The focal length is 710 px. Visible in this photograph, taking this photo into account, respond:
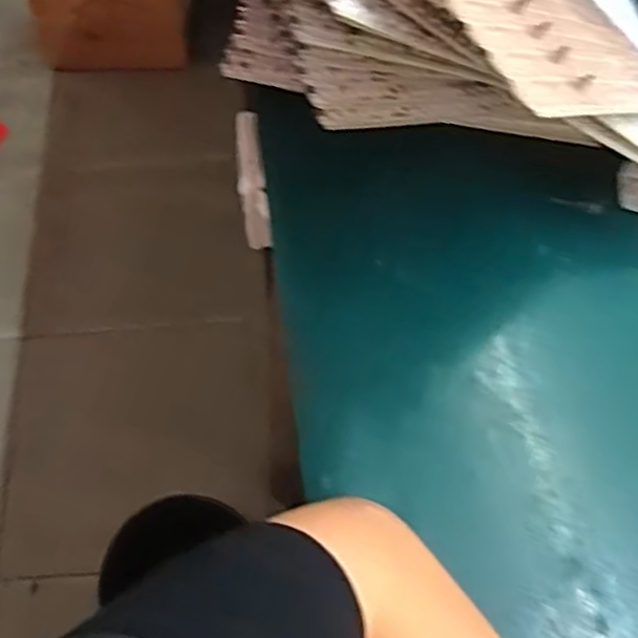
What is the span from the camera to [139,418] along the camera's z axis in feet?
4.115

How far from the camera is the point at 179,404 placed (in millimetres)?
1291

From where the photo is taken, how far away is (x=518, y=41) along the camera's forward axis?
1.174 ft

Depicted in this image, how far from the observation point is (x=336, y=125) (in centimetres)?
47.8

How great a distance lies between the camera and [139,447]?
125.2 centimetres

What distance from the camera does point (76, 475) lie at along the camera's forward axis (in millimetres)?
1187

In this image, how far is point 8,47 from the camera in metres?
1.942

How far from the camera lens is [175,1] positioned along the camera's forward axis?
1.468 meters

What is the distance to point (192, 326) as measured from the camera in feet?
4.269
